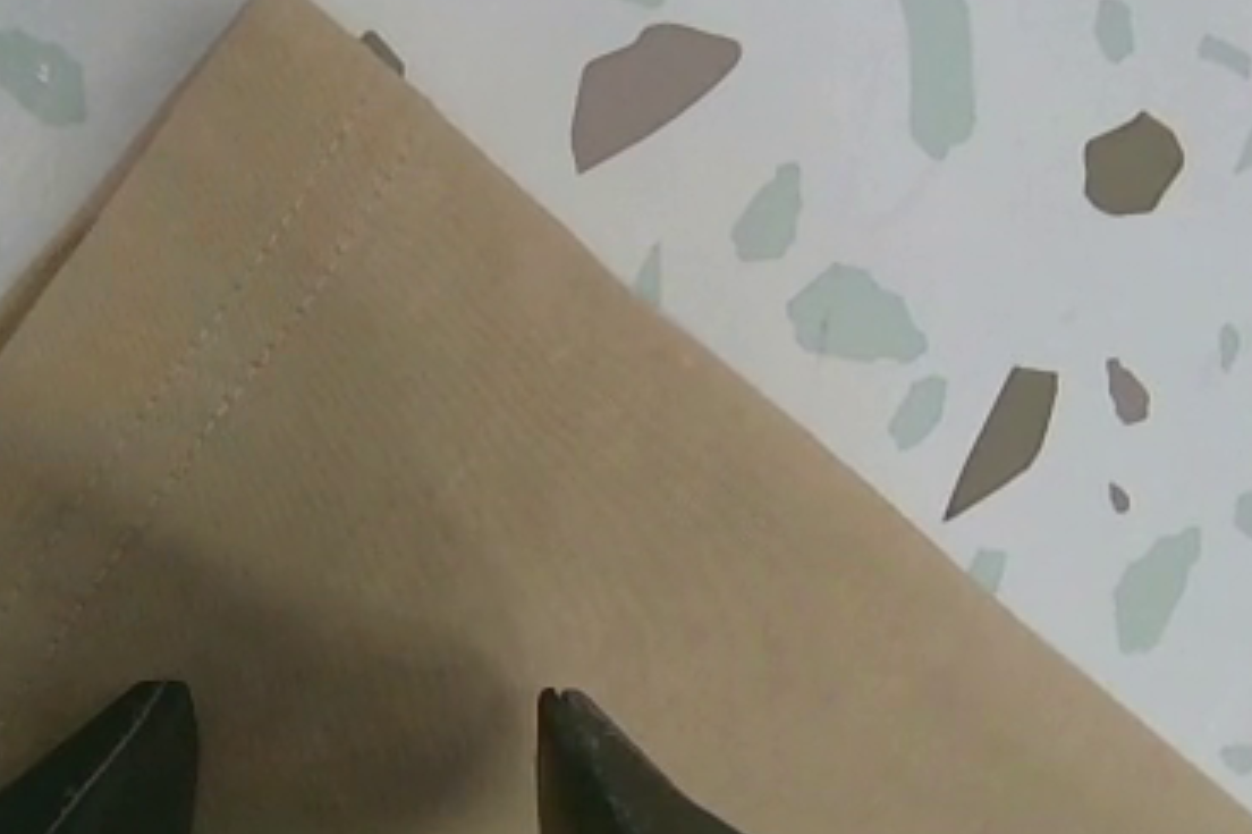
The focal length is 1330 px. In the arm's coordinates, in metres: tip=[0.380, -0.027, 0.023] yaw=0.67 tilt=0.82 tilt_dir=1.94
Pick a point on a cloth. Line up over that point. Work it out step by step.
Cloth: at (324, 447)
Going straight down, the gripper lands at: (336, 700)
Gap right in the picture ≈ -0.002 m
Gap up in the picture ≈ 0.030 m
Picture right, in the arm's axes = (cos(yaw), sin(yaw)) = (cos(0.67), sin(0.67)) = (0.784, 0.621)
Picture up, in the arm's axes = (-sin(yaw), cos(yaw)) = (-0.621, 0.784)
Move = gap right × picture right + gap up × picture up = -0.002 × (0.784, 0.621) + 0.030 × (-0.621, 0.784) = (-0.020, 0.022) m
New position = tip + move = (0.380, -0.027) + (-0.020, 0.022) = (0.360, -0.005) m
Length of the move = √((-0.020)² + 0.022²) = 0.030 m
Lined up before moving (within 0.02 m)? 0.030 ≥ 0.02, so no
